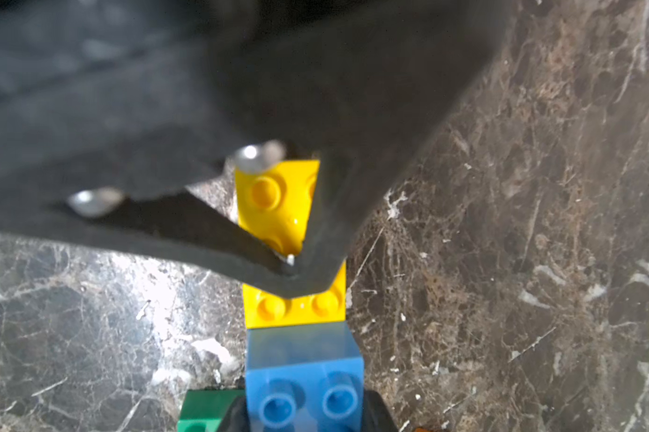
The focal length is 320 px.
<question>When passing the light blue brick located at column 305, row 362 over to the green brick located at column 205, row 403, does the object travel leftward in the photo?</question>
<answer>yes</answer>
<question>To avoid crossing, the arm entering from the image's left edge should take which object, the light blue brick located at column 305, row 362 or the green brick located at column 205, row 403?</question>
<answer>the green brick</answer>
